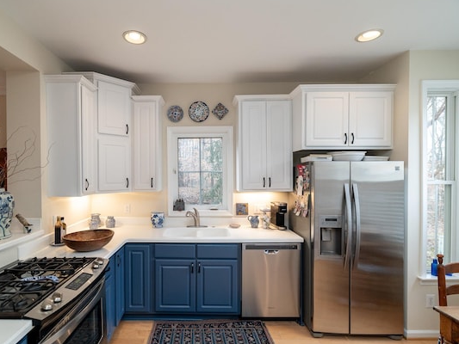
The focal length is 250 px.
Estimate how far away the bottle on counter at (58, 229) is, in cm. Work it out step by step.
Opposite edges: (58, 216), (58, 244)
Actual span ≈ 26.0 cm
Span in pixels = 244 - 216 = 28 px
Depth = focal length × actual span / span in pixels = 250 × 26.0 / 28 = 232.1 cm
